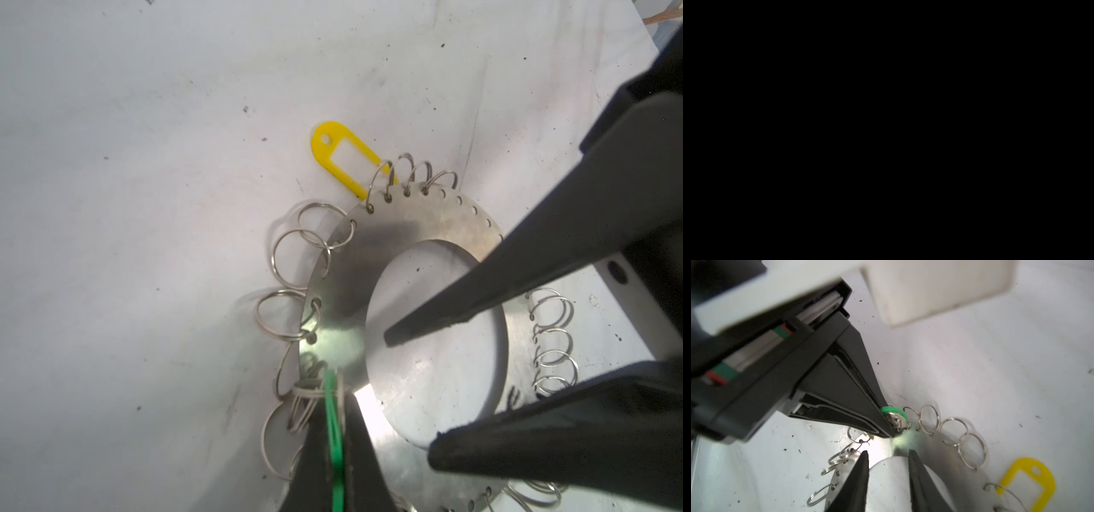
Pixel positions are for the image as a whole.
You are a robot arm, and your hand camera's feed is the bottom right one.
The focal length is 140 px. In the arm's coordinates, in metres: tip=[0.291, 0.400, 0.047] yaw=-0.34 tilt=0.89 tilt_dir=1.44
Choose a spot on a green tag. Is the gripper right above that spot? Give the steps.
Green tag: pixel (894, 410)
Spot straight below the gripper: (895, 454)
Offset right in the image ≈ 0.008 m
Offset up in the image ≈ 0.029 m
Image right, in the arm's axes = (cos(yaw), sin(yaw)) = (cos(-0.34), sin(-0.34)) = (0.943, -0.333)
Image up, in the arm's axes = (-sin(yaw), cos(yaw)) = (0.333, 0.943)
Move = offset right × image right + offset up × image up = 0.008 × (0.943, -0.333) + 0.029 × (0.333, 0.943) = (0.017, 0.025) m
Goal = tip + move = (0.291, 0.400) + (0.017, 0.025) = (0.308, 0.425) m
Distance to move = √(0.017² + 0.025²) = 0.030 m
Lined up (within 0.02 m)? 0.030 ≥ 0.02, so no
